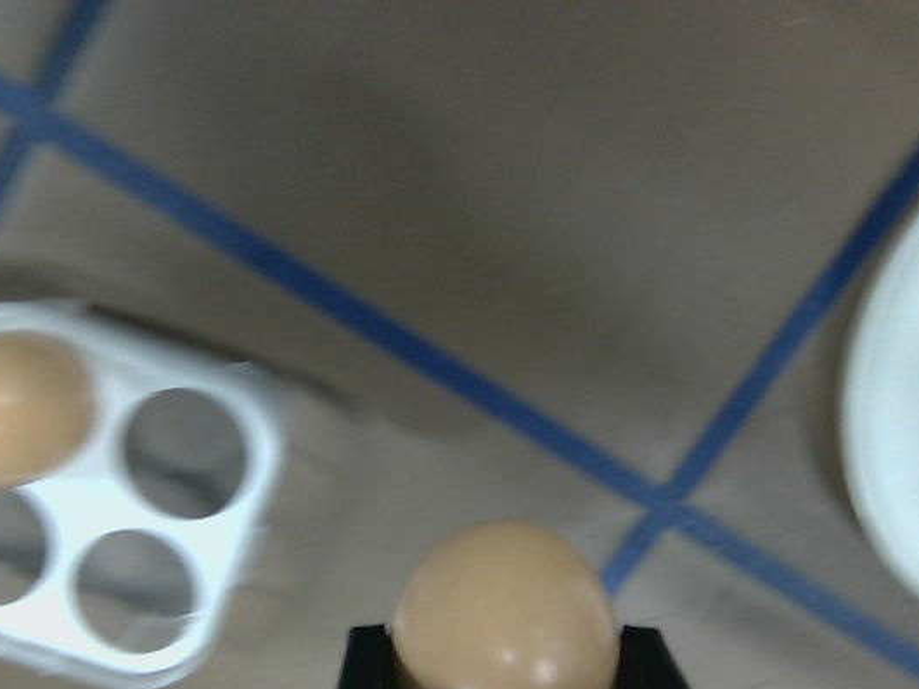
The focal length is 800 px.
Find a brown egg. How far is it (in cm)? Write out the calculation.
Pixel: (506, 632)
Opposite edges: (397, 660), (616, 660)
Apparent size = 616 - 397 = 219 px
Physical size ≈ 3.8 cm
Depth = focal length * physical size / apparent size = 800 * 3.8 / 219 = 13.9 cm
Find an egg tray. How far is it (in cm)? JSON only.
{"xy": [144, 561], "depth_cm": 26.5}
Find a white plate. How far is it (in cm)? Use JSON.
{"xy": [909, 371], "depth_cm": 26.0}
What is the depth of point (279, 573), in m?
0.271
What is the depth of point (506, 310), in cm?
25.2
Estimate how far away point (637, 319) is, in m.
0.255
